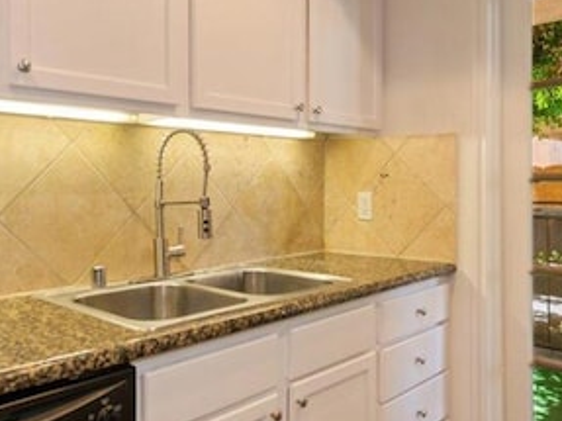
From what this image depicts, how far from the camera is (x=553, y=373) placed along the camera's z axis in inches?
85.1

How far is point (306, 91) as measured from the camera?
2037 millimetres

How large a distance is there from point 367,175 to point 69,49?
1.44m

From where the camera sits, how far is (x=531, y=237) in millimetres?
2179

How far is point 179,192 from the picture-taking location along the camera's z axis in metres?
1.99

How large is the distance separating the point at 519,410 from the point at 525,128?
1066mm

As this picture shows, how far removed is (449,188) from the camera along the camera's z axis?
7.39ft

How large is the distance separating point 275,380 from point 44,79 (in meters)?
0.95

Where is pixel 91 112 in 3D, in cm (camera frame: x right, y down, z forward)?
(-54, -28, 160)

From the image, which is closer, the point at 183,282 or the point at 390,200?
the point at 183,282

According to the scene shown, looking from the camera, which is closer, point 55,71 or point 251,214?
point 55,71

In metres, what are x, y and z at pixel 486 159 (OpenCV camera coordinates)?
(0.78, -0.20, 2.18)

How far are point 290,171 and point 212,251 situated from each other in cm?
54

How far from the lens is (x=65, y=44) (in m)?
1.35

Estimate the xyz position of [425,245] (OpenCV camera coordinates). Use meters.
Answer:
(0.58, 0.14, 2.32)

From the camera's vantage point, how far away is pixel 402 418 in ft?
6.58

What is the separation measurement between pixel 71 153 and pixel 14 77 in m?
0.43

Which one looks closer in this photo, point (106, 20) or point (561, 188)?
point (106, 20)

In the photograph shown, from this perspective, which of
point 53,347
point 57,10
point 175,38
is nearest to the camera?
point 53,347

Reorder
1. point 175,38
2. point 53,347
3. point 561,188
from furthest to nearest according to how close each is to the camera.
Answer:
point 561,188 → point 175,38 → point 53,347

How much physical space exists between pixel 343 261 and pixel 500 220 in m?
0.62

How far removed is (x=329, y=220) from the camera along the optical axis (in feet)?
8.49

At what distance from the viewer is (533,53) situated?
2145 mm
